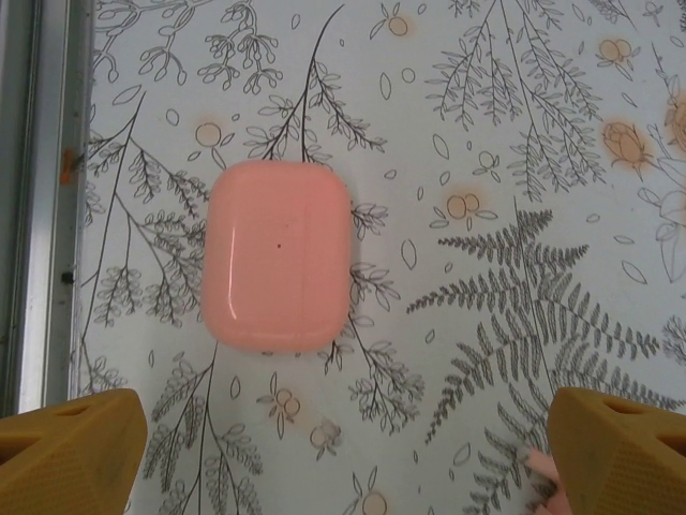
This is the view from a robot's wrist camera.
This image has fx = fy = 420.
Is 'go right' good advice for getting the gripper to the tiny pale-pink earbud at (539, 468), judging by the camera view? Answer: Yes.
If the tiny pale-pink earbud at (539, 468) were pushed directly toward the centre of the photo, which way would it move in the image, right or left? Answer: Left.
